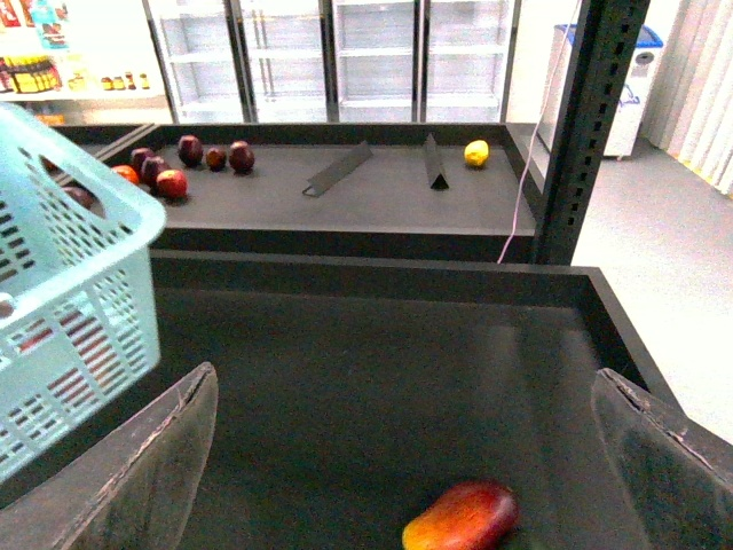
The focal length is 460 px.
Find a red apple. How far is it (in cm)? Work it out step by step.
Position in the image: (172, 183)
Endpoints: (157, 184), (187, 184)
Span in the image = 187 - 157 = 30 px
Real span ≈ 7.1 cm
Distance = focal length * real span / span in the image = 460 * 7.1 / 30 = 108.9 cm
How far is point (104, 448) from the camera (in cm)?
7.2
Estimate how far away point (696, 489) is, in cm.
7.2
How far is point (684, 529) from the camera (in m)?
0.075
